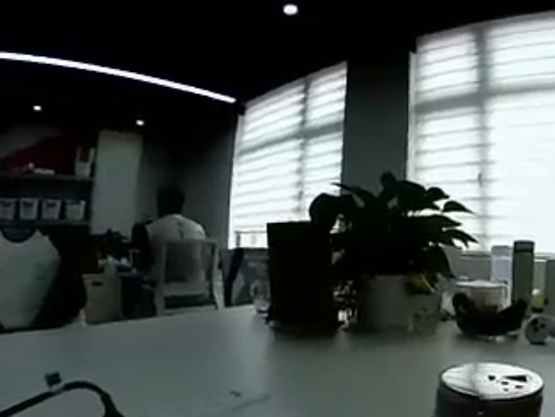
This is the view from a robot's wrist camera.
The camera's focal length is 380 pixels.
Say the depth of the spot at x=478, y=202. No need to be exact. 7 feet
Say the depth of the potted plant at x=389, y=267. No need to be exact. 3 feet
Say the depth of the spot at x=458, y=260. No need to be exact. 7 feet
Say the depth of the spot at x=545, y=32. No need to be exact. 6 feet
